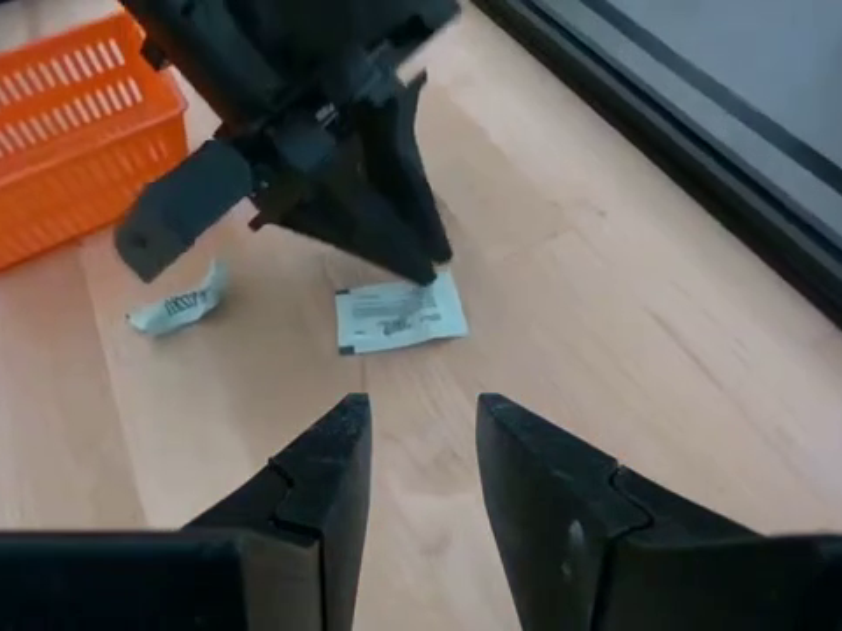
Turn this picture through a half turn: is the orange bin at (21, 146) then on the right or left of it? right
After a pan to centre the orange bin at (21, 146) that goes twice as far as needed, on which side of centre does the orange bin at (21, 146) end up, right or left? right
